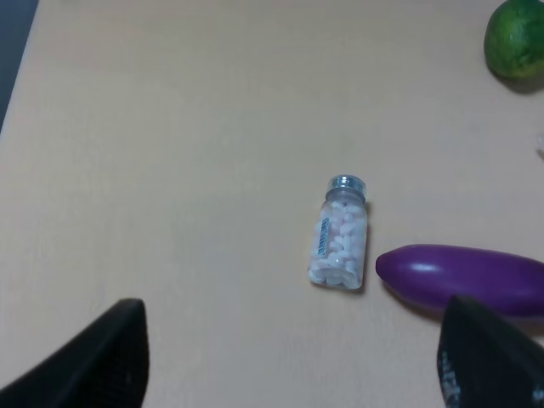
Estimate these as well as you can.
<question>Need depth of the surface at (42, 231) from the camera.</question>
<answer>About 38.2 cm.</answer>
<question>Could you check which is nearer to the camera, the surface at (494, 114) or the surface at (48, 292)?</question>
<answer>The surface at (48, 292).</answer>
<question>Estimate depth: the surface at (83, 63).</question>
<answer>About 48.4 cm.</answer>
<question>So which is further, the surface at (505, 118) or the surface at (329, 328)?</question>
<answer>The surface at (505, 118).</answer>
